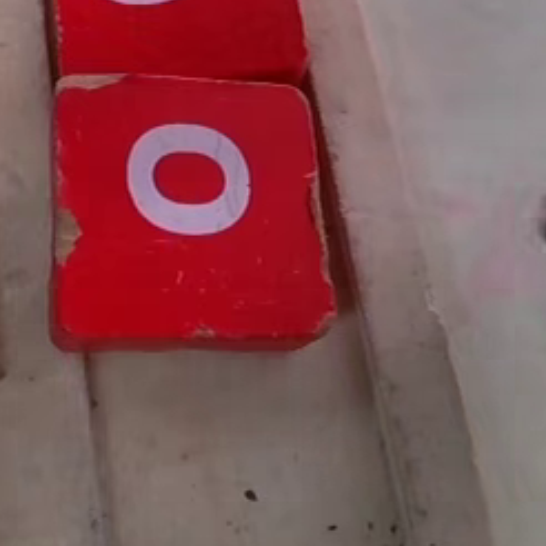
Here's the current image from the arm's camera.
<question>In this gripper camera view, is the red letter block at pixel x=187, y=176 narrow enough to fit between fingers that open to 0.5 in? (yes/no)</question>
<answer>no</answer>
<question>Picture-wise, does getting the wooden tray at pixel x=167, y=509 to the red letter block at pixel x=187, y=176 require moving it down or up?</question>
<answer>up</answer>
